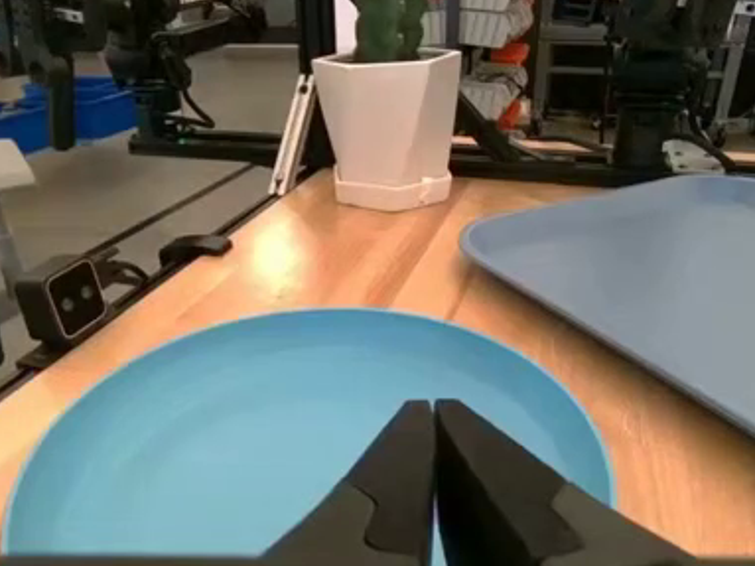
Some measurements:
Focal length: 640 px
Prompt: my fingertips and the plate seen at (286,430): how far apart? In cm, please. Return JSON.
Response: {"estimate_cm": 23.7}

